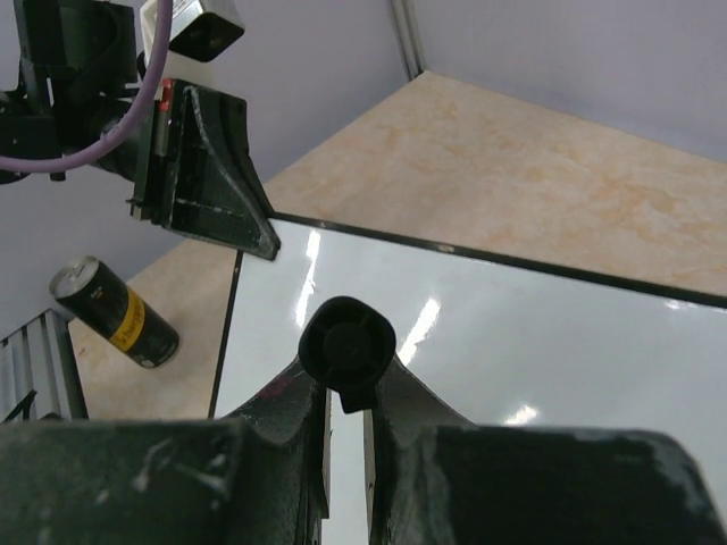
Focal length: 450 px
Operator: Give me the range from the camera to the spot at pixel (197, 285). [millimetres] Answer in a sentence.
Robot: The camera sees the spot at pixel (197, 285) at a depth of 602 mm.
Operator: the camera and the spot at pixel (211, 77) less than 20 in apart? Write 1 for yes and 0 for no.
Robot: 1
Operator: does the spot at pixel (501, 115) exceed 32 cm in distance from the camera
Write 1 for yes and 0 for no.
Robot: 1
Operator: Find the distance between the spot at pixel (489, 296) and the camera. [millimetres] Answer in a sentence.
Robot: The depth of the spot at pixel (489, 296) is 213 mm.
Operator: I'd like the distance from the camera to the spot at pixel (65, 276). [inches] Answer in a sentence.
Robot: Along the camera's viewing axis, the spot at pixel (65, 276) is 17.3 in out.
